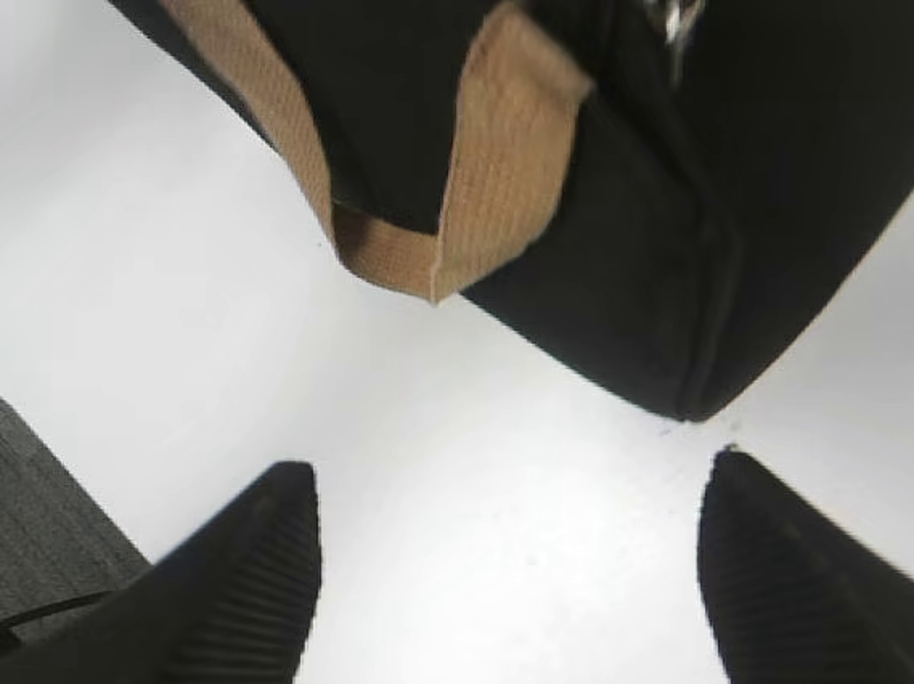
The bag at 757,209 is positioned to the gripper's right.
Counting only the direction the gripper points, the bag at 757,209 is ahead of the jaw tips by 6.7 in.
